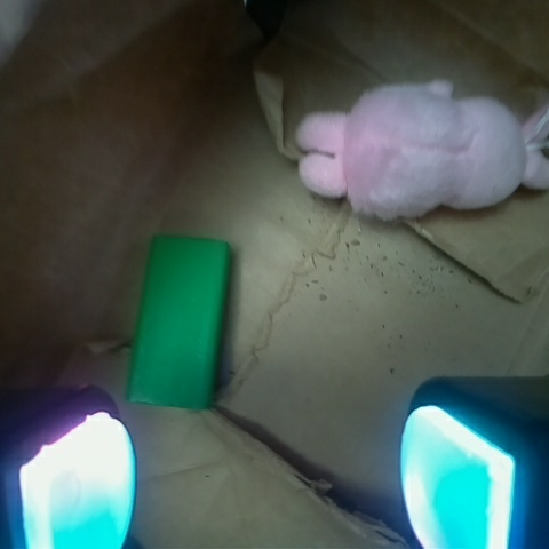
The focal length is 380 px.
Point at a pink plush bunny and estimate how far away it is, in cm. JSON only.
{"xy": [428, 150], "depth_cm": 11.3}
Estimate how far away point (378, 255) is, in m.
0.156
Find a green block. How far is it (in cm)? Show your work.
Location: (178, 320)
Edges: (169, 406), (192, 238)
Span in pixels = sqrt((192 - 169)**2 + (406 - 238)**2) = 170 px
True span ~ 6.3 cm
Depth = focal length * true span / span in pixels = 380 * 6.3 / 170 = 14.1 cm
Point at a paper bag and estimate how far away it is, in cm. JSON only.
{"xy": [389, 333], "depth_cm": 14.8}
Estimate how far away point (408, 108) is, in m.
0.112
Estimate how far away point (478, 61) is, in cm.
13.6
